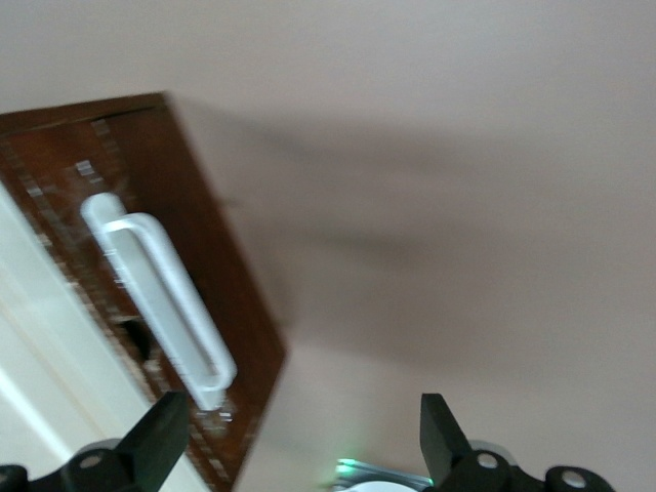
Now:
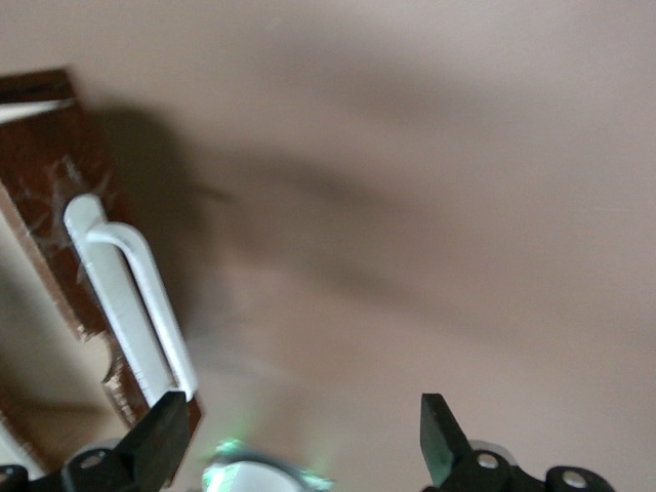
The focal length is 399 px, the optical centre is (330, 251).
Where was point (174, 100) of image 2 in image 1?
[267, 94]
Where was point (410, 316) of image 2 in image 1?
[534, 268]
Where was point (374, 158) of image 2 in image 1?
[471, 99]
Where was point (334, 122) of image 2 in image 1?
[425, 73]
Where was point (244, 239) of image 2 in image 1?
[347, 221]
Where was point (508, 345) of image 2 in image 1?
out of view
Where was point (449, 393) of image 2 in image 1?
[594, 353]
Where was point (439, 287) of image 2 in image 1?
[562, 227]
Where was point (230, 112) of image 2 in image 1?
[321, 90]
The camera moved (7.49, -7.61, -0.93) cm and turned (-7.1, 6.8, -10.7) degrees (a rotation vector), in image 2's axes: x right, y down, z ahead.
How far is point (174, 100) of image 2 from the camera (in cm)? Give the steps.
In image 1: (267, 94)
Lens distortion: small
Without the rotation = (267, 94) rotated by (7.1, -6.8, 10.7) degrees = (250, 15)
Parallax in y = 15 − 100 = -85 px
Pixels from centre = 15 − 251 = -236 px
Depth = (focal length × move down − pixels from centre × move ahead) / parallax = (399 × (-7.61) − (-236) × (-0.93)) / (-85) = (-3036.39 − 219.48) / (-85) = -3255.87 / (-85) = 38.3 cm
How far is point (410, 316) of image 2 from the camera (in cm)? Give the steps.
In image 1: (534, 268)
Lens distortion: small
Without the rotation = (534, 268) rotated by (7.1, -6.8, 10.7) degrees = (475, 250)
Parallax in y = 250 − 316 = -66 px
Pixels from centre = 250 − 251 = -1 px
Depth = (focal length × move down − pixels from centre × move ahead) / parallax = (399 × (-7.61) − (-1) × (-0.93)) / (-66) = (-3036.39 − 0.93) / (-66) = -3037.32 / (-66) = 46.0 cm
